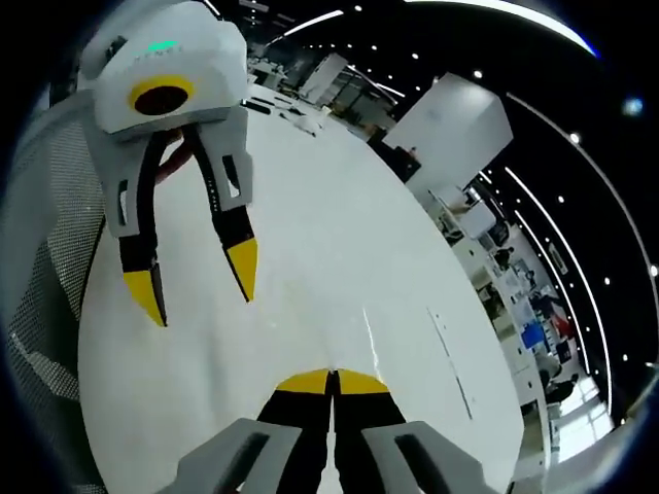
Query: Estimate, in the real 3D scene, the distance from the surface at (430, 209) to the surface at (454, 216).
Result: 0.41 m
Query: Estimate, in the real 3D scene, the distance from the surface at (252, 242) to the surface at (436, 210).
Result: 2.91 m
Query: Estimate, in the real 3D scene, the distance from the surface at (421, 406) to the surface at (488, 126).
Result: 3.10 m
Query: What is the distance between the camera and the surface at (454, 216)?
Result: 2.19 m
